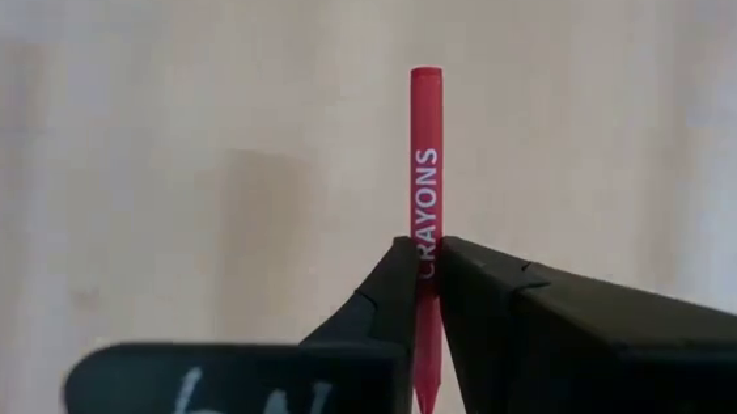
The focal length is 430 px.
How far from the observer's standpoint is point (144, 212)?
0.729ft

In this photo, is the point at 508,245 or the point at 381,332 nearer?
the point at 381,332

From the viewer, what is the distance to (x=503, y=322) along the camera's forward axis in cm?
6.7

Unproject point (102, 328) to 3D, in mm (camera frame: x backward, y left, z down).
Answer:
(-221, 135, 62)

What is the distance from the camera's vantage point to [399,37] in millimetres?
246

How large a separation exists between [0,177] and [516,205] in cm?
27.8

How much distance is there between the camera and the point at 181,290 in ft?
0.74

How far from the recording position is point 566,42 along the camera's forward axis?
0.27m

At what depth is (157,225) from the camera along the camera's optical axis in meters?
0.22

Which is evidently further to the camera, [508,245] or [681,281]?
[681,281]

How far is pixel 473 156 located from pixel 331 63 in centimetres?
10.0

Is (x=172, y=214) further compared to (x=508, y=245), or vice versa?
(x=508, y=245)

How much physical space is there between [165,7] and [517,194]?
0.741 ft

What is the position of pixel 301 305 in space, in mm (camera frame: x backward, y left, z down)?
(-241, 37, 55)

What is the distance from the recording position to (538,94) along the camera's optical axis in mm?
266

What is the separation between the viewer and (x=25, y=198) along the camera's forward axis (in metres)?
0.21

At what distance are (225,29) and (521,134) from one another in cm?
18.3

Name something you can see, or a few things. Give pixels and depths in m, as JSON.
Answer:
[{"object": "red-pink crayon", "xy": [424, 130], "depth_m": 0.091}]
